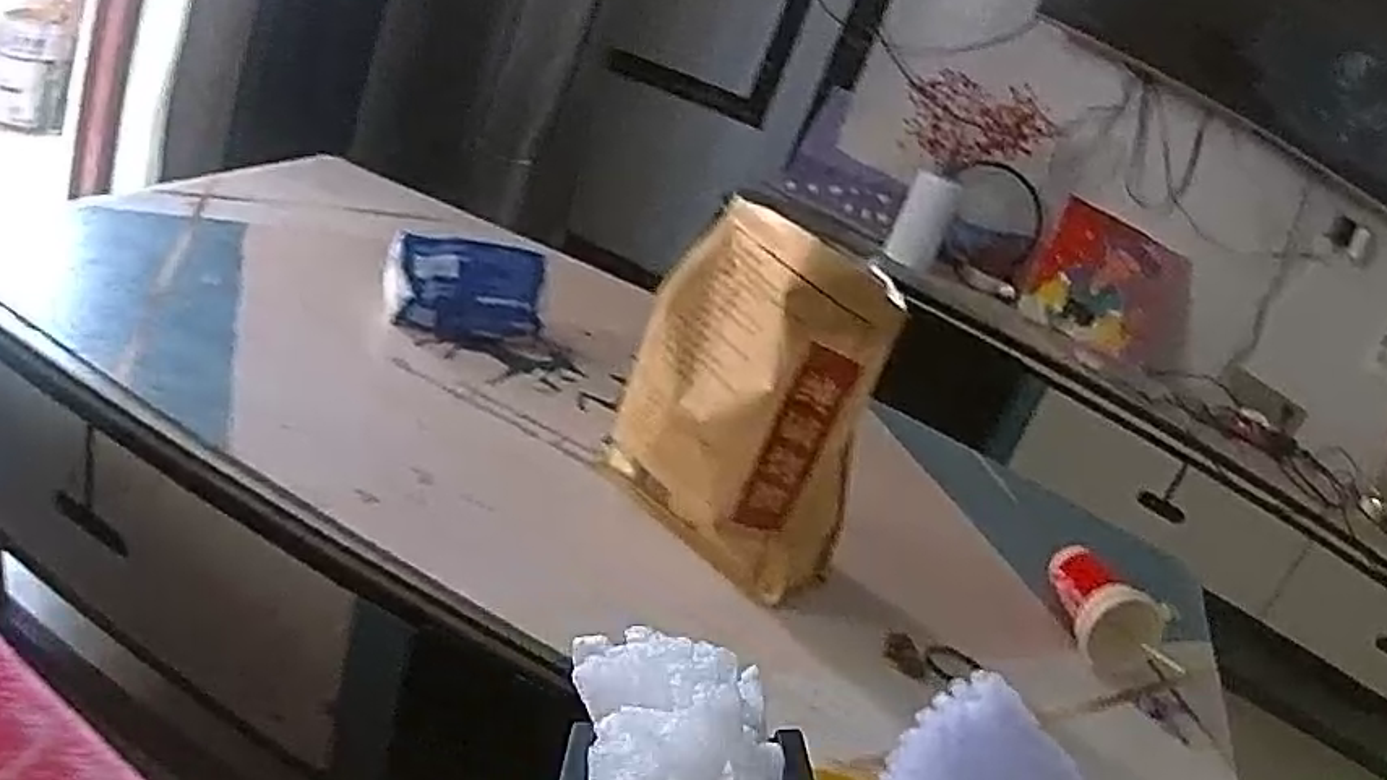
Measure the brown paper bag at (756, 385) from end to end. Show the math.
Real size ≈ 25.1 cm
Opposite edges: (703, 554), (805, 231)
Size in pixels = √((805 − 703)² + (554 − 231)²) = 339 px
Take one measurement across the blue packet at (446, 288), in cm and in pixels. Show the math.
Real size ≈ 15.7 cm
Opposite edges: (382, 282), (539, 297)
Size in pixels = √((539 − 382)² + (297 − 282)²) = 158 px
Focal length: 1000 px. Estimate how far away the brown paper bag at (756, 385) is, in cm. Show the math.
Distance from the camera = focal length × real size ÷ size in pixels = 1000 × 25.1 ÷ 339 = 74.0 cm
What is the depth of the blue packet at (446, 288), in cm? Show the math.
Distance from the camera = focal length × real size ÷ size in pixels = 1000 × 15.7 ÷ 158 = 99.4 cm
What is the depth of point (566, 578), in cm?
68.3
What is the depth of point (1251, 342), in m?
1.95
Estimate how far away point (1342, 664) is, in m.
1.75
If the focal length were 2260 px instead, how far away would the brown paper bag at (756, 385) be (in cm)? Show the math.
Distance from the camera = focal length × real size ÷ size in pixels = 2260 × 25.1 ÷ 339 = 167.3 cm
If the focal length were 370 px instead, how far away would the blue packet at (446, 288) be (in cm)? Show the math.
Distance from the camera = focal length × real size ÷ size in pixels = 370 × 15.7 ÷ 158 = 36.8 cm
